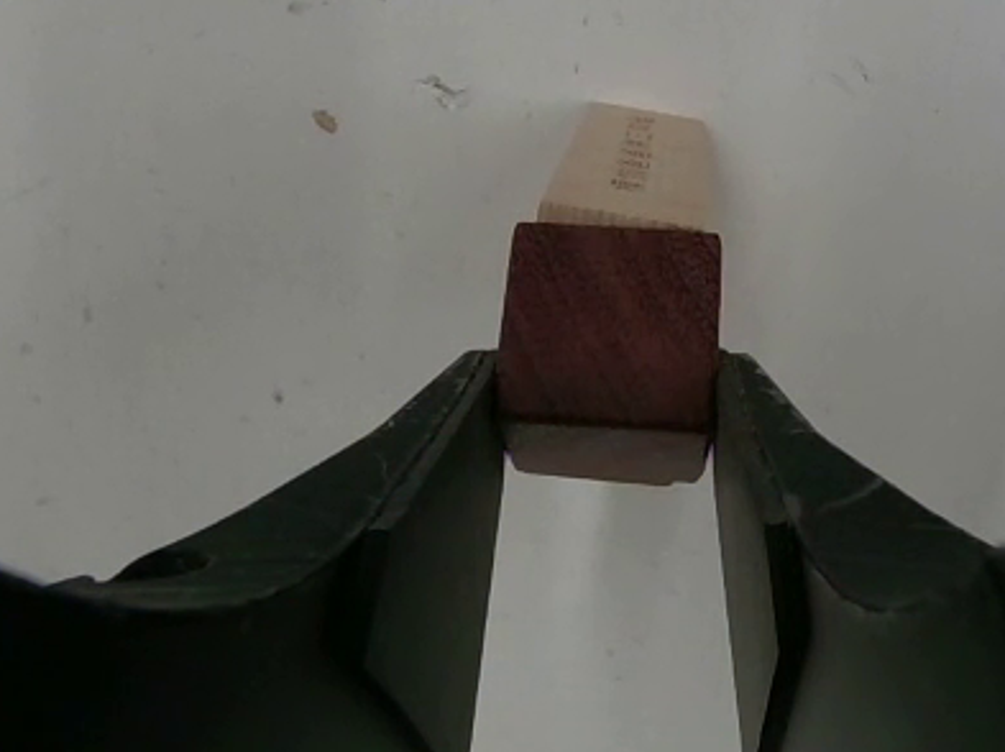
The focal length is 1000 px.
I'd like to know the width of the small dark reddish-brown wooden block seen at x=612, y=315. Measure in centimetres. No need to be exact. 3
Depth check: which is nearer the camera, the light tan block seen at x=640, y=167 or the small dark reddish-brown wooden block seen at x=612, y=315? small dark reddish-brown wooden block
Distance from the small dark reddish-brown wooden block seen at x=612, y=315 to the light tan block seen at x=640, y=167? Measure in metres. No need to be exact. 0.04
